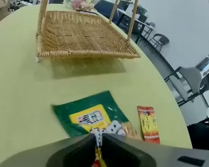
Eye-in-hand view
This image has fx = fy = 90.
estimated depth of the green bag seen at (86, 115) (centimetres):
13.4
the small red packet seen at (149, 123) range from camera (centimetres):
16.0
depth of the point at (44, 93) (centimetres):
12.9
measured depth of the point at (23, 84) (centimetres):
12.2
